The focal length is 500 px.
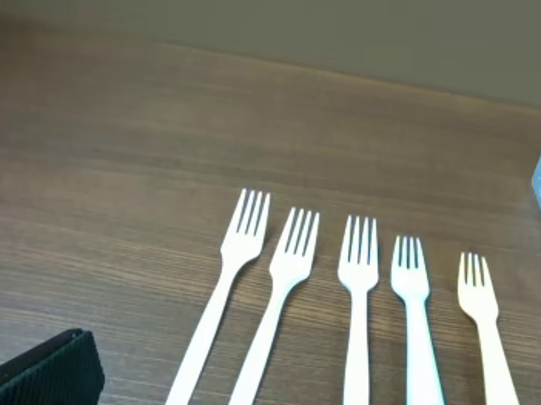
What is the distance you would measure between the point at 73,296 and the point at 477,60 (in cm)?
48.8

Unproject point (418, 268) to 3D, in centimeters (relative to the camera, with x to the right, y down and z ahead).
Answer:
(10.4, 4.6, 34.3)

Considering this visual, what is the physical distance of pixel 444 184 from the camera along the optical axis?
43.4 cm

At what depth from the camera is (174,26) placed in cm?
62.8

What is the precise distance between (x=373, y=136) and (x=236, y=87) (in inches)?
6.51

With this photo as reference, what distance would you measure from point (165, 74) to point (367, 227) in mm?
310

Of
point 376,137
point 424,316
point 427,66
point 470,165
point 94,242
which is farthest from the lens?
point 427,66

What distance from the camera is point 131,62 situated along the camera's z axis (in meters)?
0.584

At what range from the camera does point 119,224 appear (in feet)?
1.214

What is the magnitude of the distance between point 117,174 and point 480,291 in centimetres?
28.9

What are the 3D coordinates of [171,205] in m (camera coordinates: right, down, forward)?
(-0.072, 0.002, 0.390)

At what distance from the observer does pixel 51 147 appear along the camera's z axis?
44.3 centimetres

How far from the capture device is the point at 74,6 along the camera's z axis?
0.643 meters

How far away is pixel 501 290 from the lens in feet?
1.100

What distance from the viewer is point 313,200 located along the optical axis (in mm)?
403

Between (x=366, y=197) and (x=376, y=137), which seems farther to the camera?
(x=376, y=137)

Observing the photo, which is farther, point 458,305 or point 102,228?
point 102,228

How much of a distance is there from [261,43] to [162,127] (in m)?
0.203

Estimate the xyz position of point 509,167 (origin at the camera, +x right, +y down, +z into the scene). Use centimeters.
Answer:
(23.4, -3.4, 46.2)

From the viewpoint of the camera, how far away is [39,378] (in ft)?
0.276

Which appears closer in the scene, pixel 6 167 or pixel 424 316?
pixel 424 316

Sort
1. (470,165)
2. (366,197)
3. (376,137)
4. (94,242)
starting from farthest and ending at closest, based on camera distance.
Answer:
(376,137) → (470,165) → (366,197) → (94,242)

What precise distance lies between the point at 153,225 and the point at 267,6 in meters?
0.335
